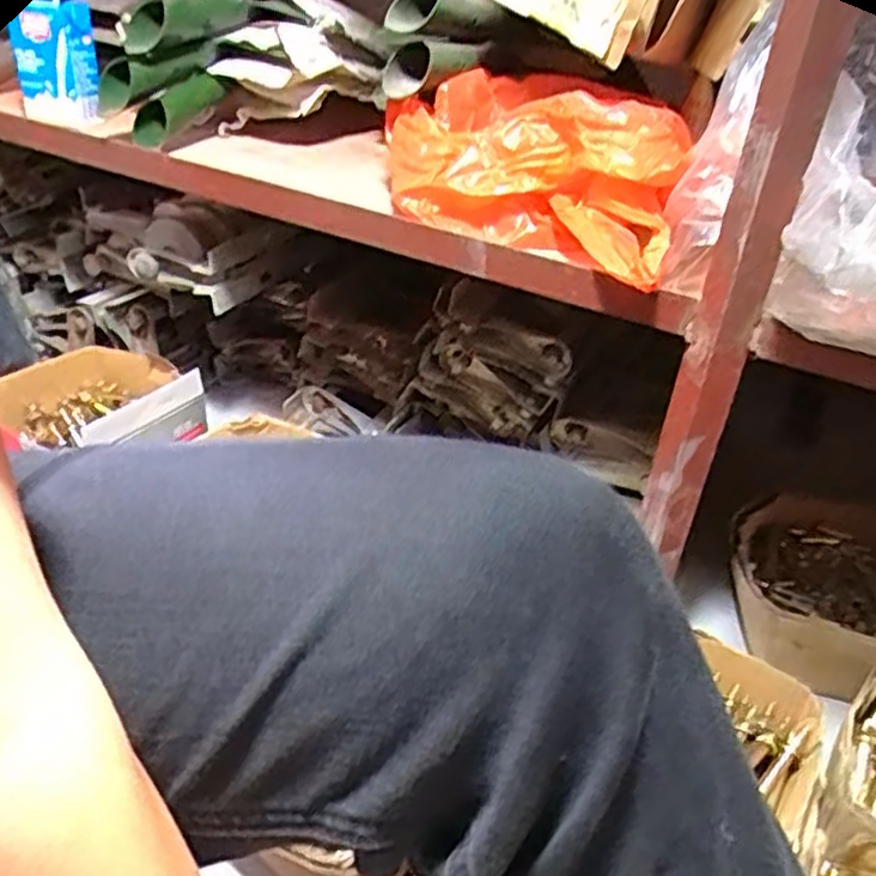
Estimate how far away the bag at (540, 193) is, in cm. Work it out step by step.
Opposite edges: (385, 116), (666, 201)
Actual span ≈ 21.8 cm
Span in pixels = sqrt((666 - 385)^2 + (201 - 116)^2) = 294 px
Focal length ≈ 810 px
Depth = focal length * actual span / span in pixels = 810 * 21.8 / 294 = 60.1 cm
